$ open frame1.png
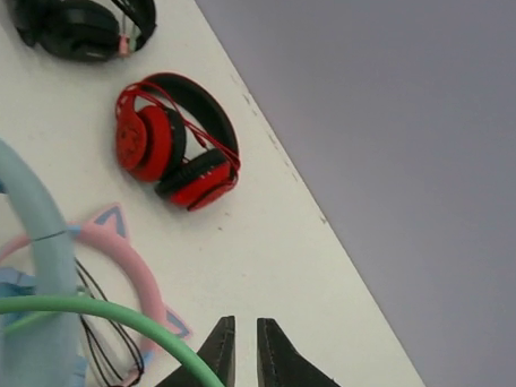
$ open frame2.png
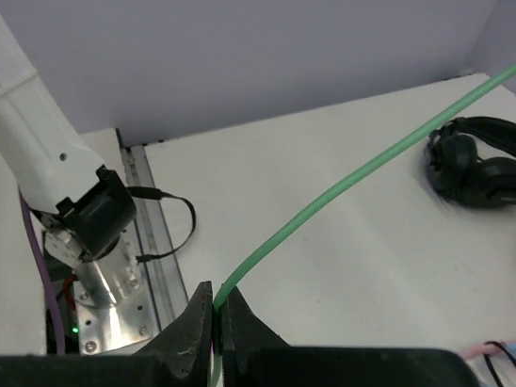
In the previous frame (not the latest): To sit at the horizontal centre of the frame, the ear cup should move right.
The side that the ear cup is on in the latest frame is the right.
